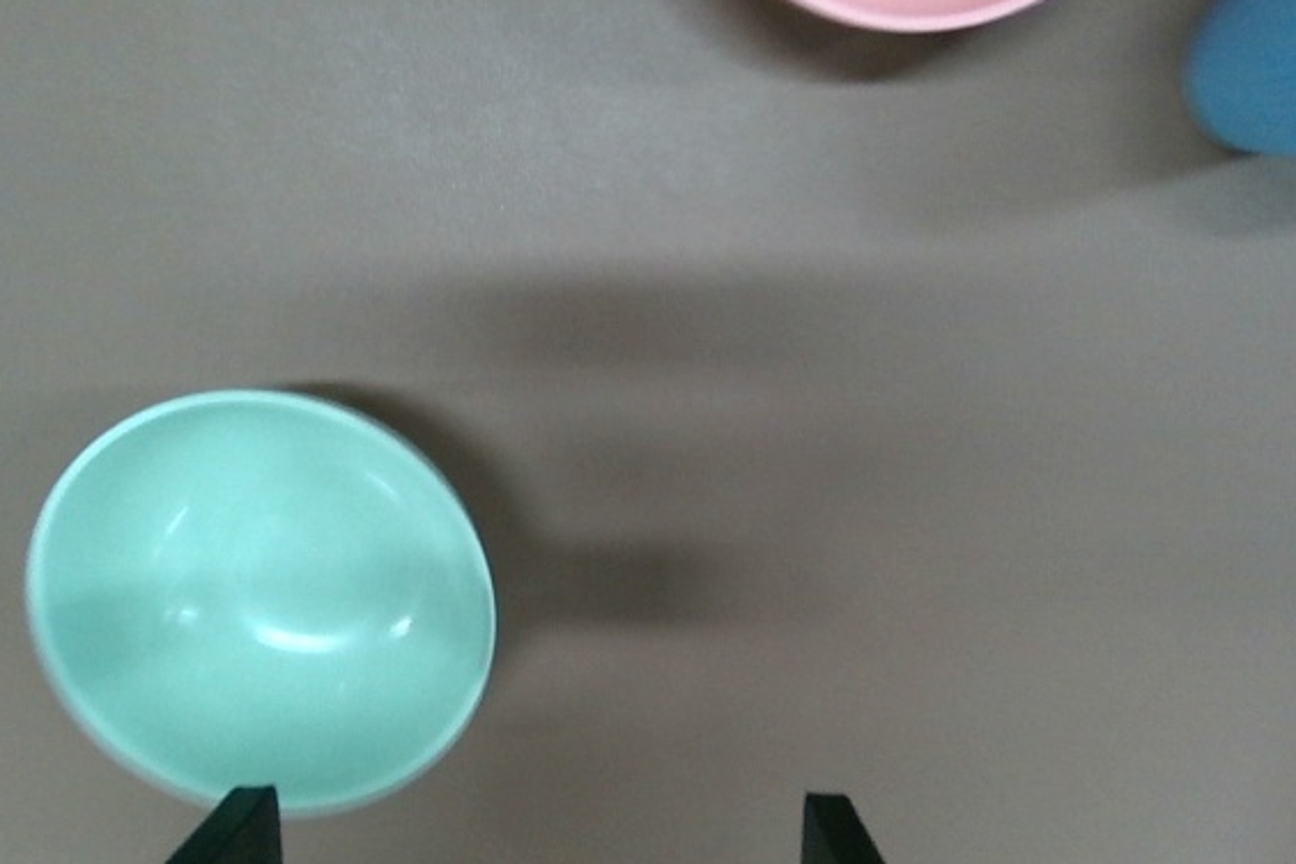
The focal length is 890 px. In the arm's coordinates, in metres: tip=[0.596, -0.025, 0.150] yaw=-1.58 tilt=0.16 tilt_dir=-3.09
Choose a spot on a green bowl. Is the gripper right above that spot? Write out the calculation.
Green bowl: pixel (265, 596)
Where the gripper would land: (567, 540)
Error right in the picture ≈ -0.106 m
Error up in the picture ≈ -0.017 m
Picture right, in the arm's axes = (cos(yaw), sin(yaw)) = (cos(-1.58), sin(-1.58)) = (-0.009, -1.000)
Picture up, in the arm's axes = (-sin(yaw), cos(yaw)) = (1.000, -0.009)
Move = error right × picture right + error up × picture up = -0.106 × (-0.009, -1.000) + (-0.017) × (1.000, -0.009) = (-0.016, 0.106) m
New position = tip + move = (0.596, -0.025) + (-0.016, 0.106) = (0.580, 0.081) m
Length of the move = √((-0.016)² + 0.106²) = 0.107 m
Lined up (within 0.02 m)? 0.107 ≥ 0.02, so no
